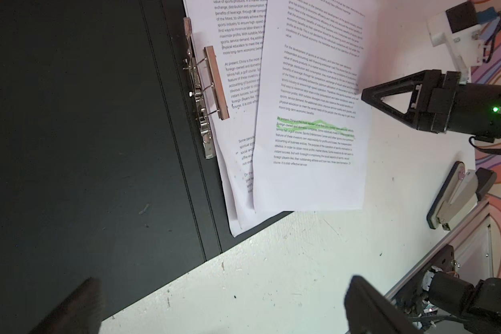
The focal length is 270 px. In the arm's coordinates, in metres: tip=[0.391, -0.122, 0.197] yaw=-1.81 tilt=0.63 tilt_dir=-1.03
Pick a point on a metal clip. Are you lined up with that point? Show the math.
Metal clip: at (204, 85)
Where the gripper would land if lowered vertically: (126, 194)
Gap right in the picture ≈ 0.079 m
Gap up in the picture ≈ 0.101 m
Picture right, in the arm's axes = (cos(yaw), sin(yaw)) = (cos(-1.81), sin(-1.81)) = (-0.237, -0.972)
Picture up, in the arm's axes = (-sin(yaw), cos(yaw)) = (0.972, -0.237)
Move = gap right × picture right + gap up × picture up = 0.079 × (-0.237, -0.972) + 0.101 × (0.972, -0.237) = (0.079, -0.101) m
Target = tip + move = (0.391, -0.122) + (0.079, -0.101) = (0.470, -0.223) m
Length of the move = √(0.079² + (-0.101)²) = 0.128 m
Lined up (within 0.02 m)? 0.128 ≥ 0.02, so no
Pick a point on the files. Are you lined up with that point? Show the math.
Files: at (312, 81)
Where the gripper would land if lowered vertically: (126, 194)
Gap right in the picture ≈ 0.240 m
Gap up in the picture ≈ 0.118 m
Picture right, in the arm's axes = (cos(yaw), sin(yaw)) = (cos(-1.81), sin(-1.81)) = (-0.237, -0.972)
Picture up, in the arm's axes = (-sin(yaw), cos(yaw)) = (0.972, -0.237)
Move = gap right × picture right + gap up × picture up = 0.240 × (-0.237, -0.972) + 0.118 × (0.972, -0.237) = (0.058, -0.261) m
Target = tip + move = (0.391, -0.122) + (0.058, -0.261) = (0.449, -0.383) m
Length of the move = √(0.058² + (-0.261)²) = 0.267 m
Lined up (within 0.02 m)? 0.267 ≥ 0.02, so no
